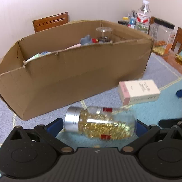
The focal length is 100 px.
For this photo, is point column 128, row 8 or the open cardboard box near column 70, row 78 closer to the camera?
The open cardboard box near column 70, row 78
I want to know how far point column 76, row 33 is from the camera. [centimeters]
~29.9 cm
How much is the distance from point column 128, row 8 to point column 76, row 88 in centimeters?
~151.8 cm
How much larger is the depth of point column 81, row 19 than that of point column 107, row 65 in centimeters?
~85.7 cm
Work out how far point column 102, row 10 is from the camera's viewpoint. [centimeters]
~99.1 cm
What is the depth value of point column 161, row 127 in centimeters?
~13.8 cm
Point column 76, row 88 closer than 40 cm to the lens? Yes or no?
Yes
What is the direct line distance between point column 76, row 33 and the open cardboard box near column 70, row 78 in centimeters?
~22.9 cm
